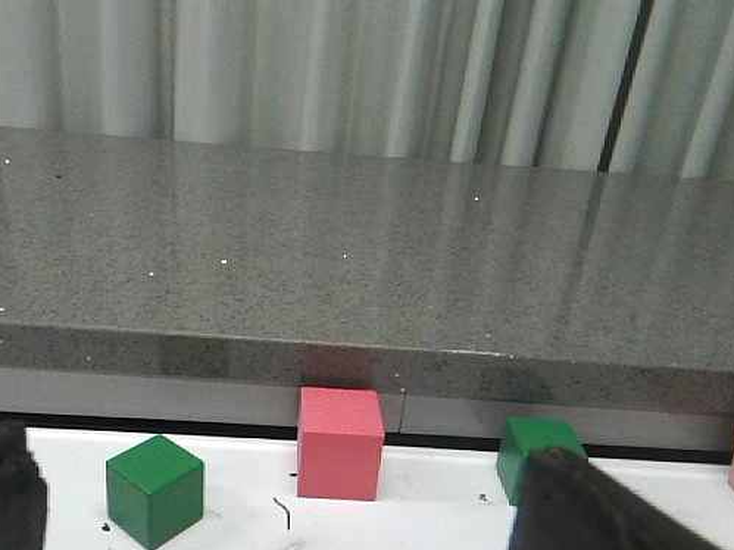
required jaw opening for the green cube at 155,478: 74 millimetres.
